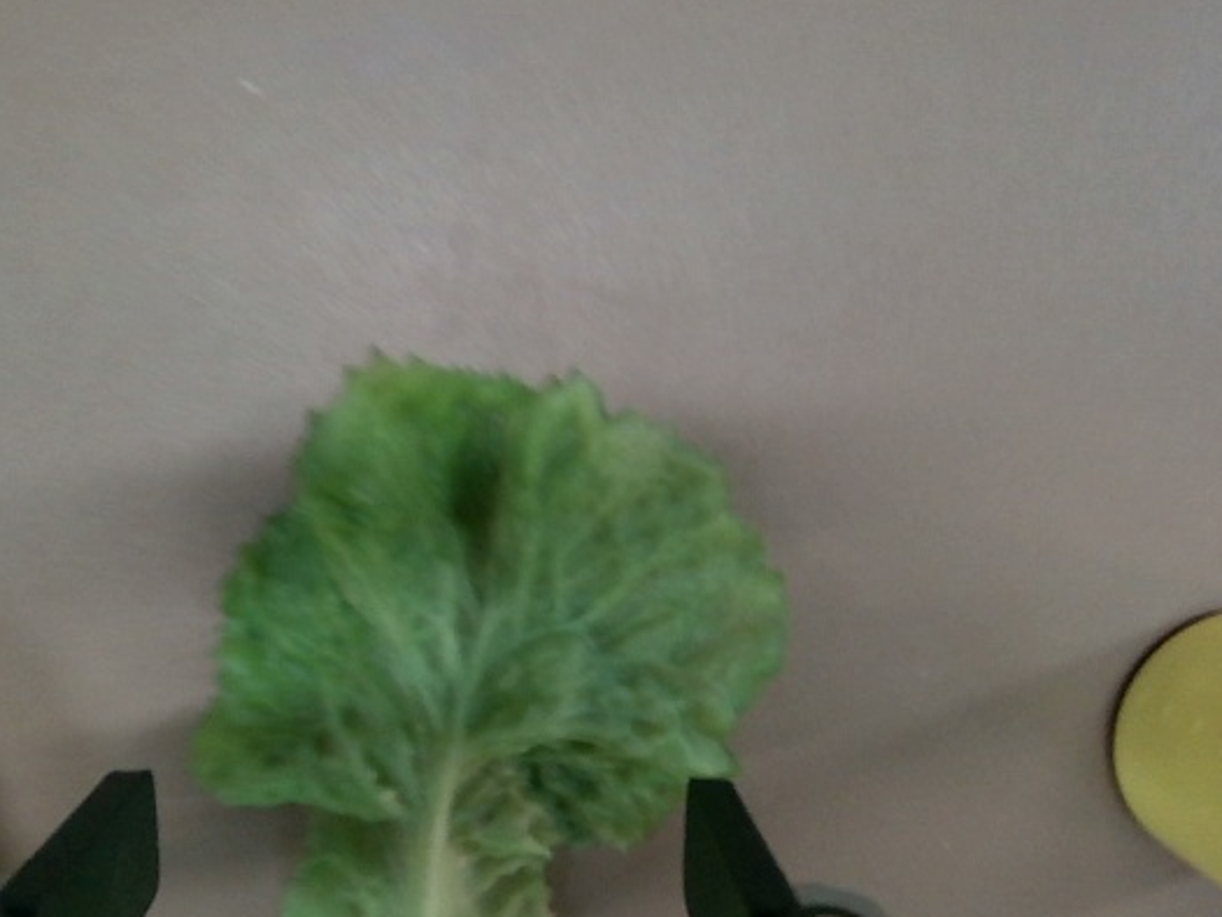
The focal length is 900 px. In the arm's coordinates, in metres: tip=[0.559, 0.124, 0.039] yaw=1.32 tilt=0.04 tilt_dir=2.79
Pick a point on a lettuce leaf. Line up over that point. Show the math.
Lettuce leaf: at (485, 622)
Where the gripper would land: (434, 745)
Error right in the picture ≈ 0.011 m
Error up in the picture ≈ 0.026 m
Picture right, in the arm's axes = (cos(yaw), sin(yaw)) = (cos(1.32), sin(1.32)) = (0.248, 0.969)
Picture up, in the arm's axes = (-sin(yaw), cos(yaw)) = (-0.969, 0.248)
Move = error right × picture right + error up × picture up = 0.011 × (0.248, 0.969) + 0.026 × (-0.969, 0.248) = (-0.022, 0.017) m
Target = tip + move = (0.559, 0.124) + (-0.022, 0.017) = (0.537, 0.141) m
Distance to move = √((-0.022)² + 0.017²) = 0.028 m
Lined up to begin with (within 0.02 m)? 0.028 ≥ 0.02, so no
